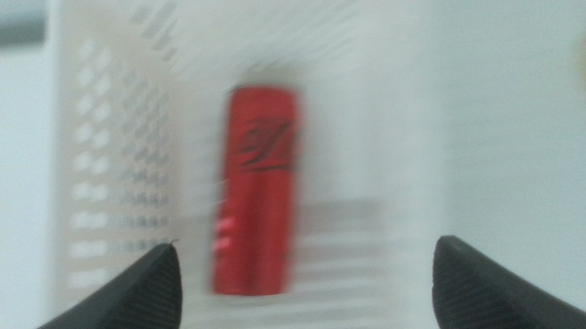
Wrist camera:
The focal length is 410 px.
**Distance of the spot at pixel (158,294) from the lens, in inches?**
4.0 inches, roughly.

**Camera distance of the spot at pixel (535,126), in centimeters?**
The camera is 30.7 centimeters from the spot at pixel (535,126).

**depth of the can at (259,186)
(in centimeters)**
Roughly 24.5 centimeters from the viewpoint.

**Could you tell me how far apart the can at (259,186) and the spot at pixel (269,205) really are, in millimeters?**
About 12 millimeters.

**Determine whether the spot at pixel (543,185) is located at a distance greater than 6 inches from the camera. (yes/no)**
Yes

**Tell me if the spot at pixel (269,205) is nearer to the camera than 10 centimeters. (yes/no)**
No

